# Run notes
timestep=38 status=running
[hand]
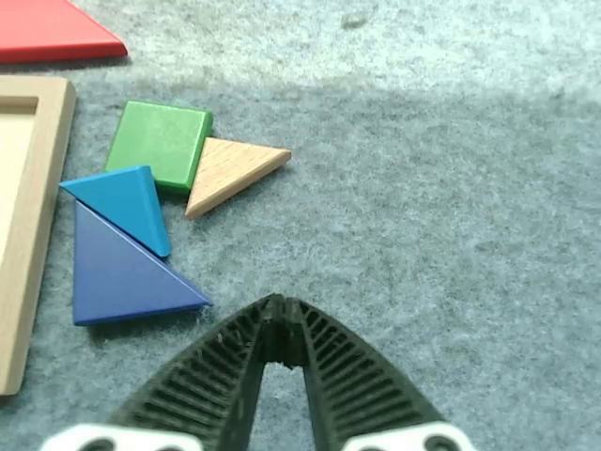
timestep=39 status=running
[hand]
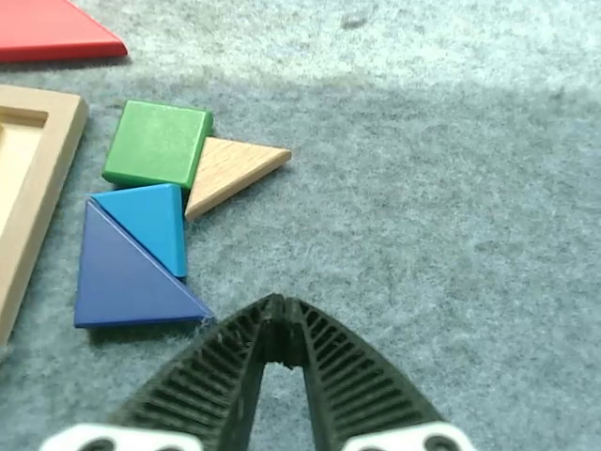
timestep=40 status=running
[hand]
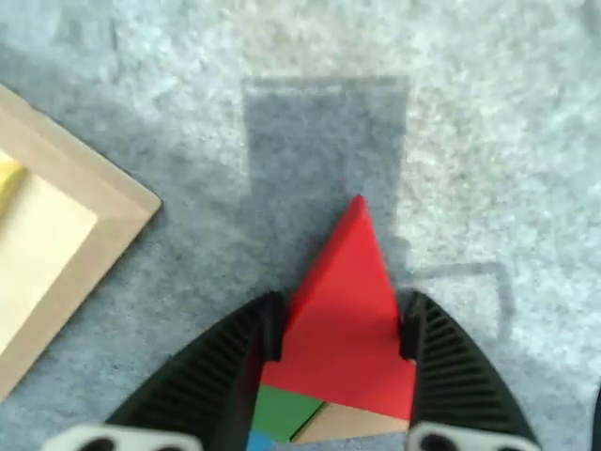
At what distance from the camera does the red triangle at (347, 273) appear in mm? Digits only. 111
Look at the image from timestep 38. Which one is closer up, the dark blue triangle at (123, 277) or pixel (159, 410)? pixel (159, 410)
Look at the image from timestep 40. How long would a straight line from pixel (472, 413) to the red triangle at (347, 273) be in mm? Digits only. 44
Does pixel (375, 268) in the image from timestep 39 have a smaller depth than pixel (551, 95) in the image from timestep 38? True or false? True.
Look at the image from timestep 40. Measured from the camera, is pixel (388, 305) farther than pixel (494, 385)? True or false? True.
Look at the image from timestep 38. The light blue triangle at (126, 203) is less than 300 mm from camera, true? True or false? True.
